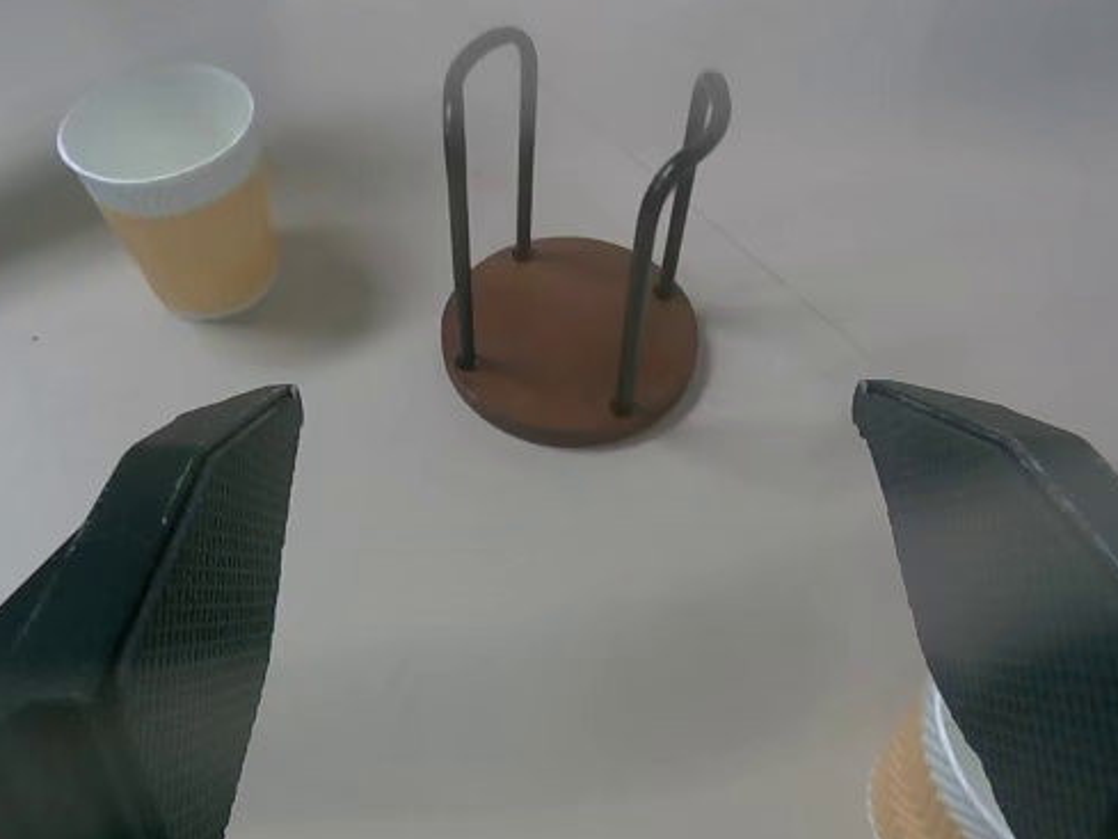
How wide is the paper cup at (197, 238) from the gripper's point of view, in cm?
Around 6.5 centimetres, I'd say.
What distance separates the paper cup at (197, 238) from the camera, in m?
The camera is 0.341 metres from the paper cup at (197, 238).
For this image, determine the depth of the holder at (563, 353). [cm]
Estimated at 35.4 centimetres.
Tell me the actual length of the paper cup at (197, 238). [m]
I'd say 0.097 metres.
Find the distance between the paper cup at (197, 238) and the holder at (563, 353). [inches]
Around 5.8 inches.
